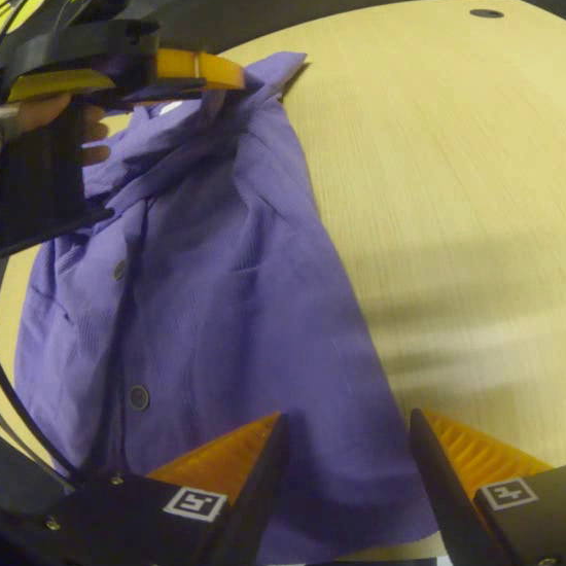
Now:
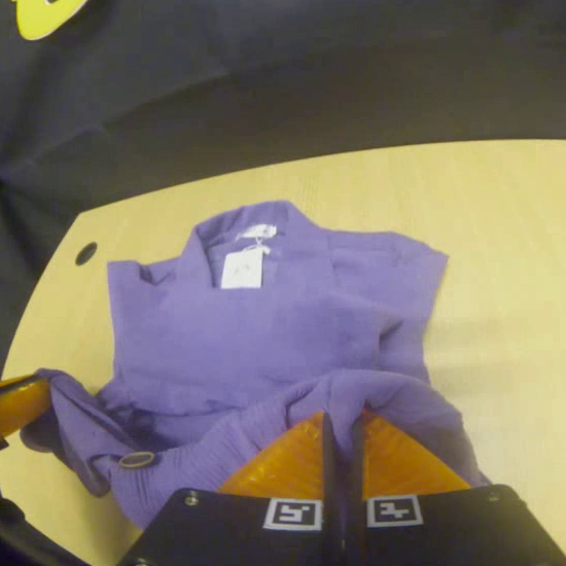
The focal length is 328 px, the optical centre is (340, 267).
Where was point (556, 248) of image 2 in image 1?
[405, 42]
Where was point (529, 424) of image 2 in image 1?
[373, 125]
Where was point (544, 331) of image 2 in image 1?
[386, 78]
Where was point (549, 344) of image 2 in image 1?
[390, 82]
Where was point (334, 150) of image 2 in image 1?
[244, 42]
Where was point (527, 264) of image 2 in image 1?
[376, 53]
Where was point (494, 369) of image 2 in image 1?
[339, 102]
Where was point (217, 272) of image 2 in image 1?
[154, 123]
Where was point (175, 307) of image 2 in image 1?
[124, 149]
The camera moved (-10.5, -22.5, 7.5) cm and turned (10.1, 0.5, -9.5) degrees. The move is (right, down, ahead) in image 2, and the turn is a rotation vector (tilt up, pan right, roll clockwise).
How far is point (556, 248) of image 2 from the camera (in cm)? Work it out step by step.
Match in image 1: (405, 42)
Lens distortion: too large to triangulate
Depth ≈ 29.9 cm
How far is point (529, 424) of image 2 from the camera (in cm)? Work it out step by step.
Match in image 1: (373, 125)
Lens distortion: too large to triangulate
Depth ≈ 20.0 cm
